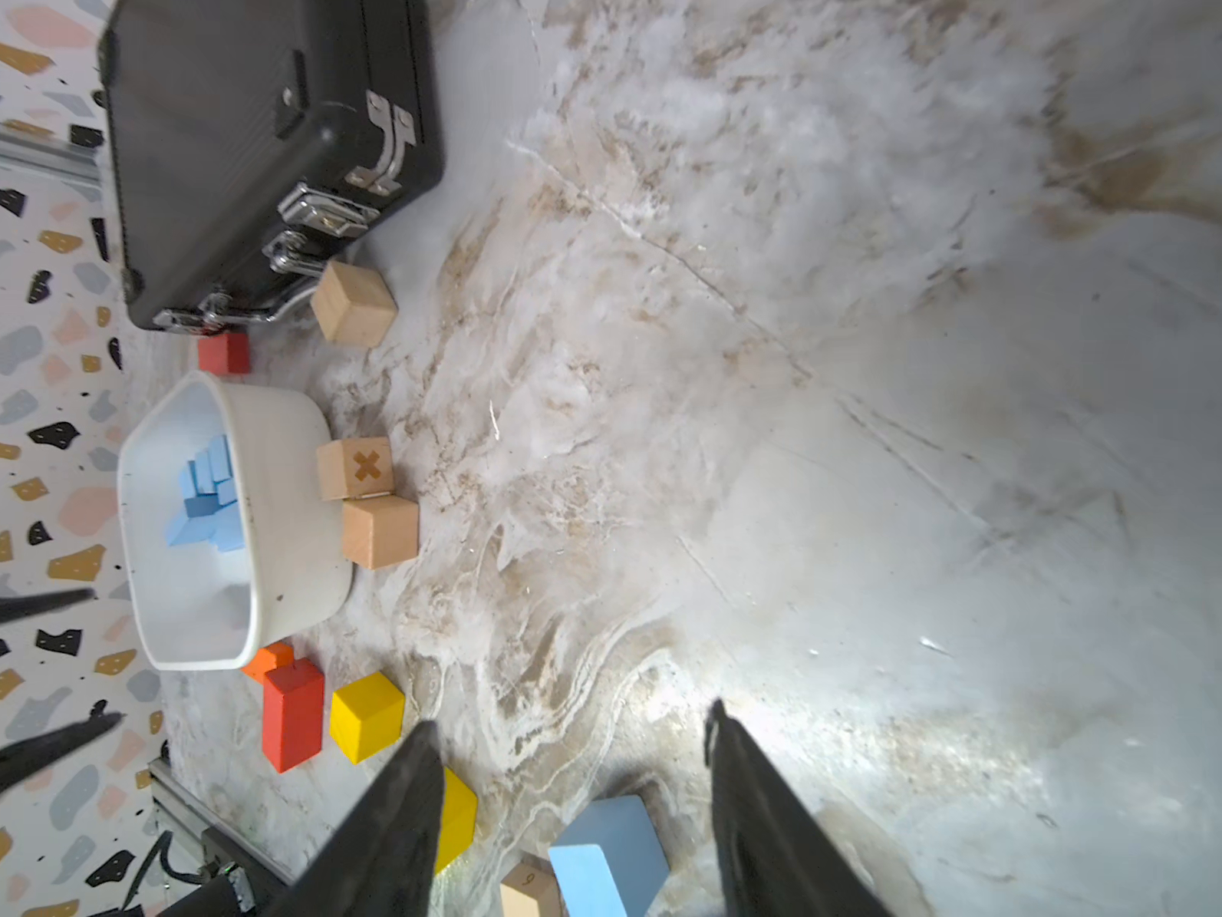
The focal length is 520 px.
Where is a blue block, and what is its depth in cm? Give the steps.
Position in the image: (614, 835)
Opposite edges: (557, 878), (661, 845)
Apparent size = √((661 - 557)² + (878 - 845)²) = 109 px
Physical size ≈ 4.2 cm
Depth = focal length × physical size / apparent size = 520 × 4.2 / 109 = 20.0 cm
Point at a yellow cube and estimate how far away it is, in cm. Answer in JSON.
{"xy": [367, 716], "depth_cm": 29.1}
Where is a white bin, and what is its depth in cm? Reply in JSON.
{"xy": [289, 521], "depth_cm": 29.1}
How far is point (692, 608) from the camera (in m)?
0.193
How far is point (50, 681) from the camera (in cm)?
61.0
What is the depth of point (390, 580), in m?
0.311
